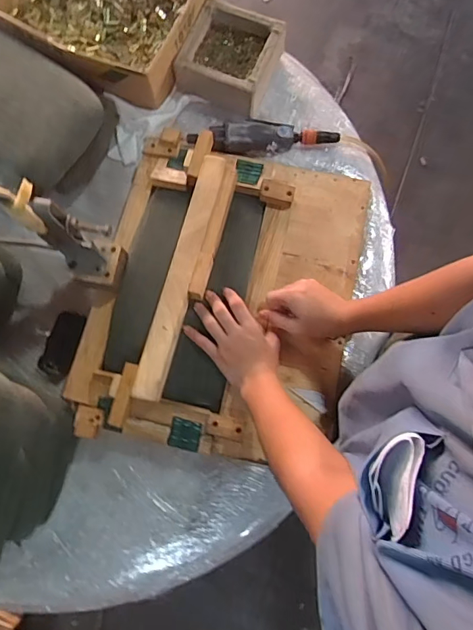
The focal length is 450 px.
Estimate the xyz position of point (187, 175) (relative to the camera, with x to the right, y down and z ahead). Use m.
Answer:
(-0.081, -0.233, 0.750)

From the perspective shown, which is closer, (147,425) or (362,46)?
(147,425)

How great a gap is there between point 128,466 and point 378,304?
476 millimetres

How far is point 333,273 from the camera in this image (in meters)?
0.799

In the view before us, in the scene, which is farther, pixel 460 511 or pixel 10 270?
pixel 10 270

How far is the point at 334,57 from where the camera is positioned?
6.039 feet

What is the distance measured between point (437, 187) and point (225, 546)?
1548mm

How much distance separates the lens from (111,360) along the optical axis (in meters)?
0.715

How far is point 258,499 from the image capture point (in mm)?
733

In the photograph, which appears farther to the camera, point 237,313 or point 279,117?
point 279,117

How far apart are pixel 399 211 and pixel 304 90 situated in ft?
3.236

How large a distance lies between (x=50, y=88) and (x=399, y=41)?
168.0 cm

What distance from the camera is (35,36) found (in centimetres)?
81.1

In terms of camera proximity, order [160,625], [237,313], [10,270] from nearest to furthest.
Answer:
[237,313] < [10,270] < [160,625]

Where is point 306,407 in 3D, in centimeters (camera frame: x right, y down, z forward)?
(11.6, 15.4, 74.7)

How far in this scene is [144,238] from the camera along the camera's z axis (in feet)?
2.412

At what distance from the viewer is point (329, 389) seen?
74.9cm

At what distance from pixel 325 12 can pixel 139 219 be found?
63.82 inches

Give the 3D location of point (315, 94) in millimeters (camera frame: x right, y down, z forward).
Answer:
(160, -447, 907)

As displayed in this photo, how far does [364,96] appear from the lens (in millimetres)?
1732

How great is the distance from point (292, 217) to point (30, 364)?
0.526 meters

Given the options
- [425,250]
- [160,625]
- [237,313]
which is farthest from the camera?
[425,250]

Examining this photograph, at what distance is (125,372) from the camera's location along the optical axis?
0.665 m
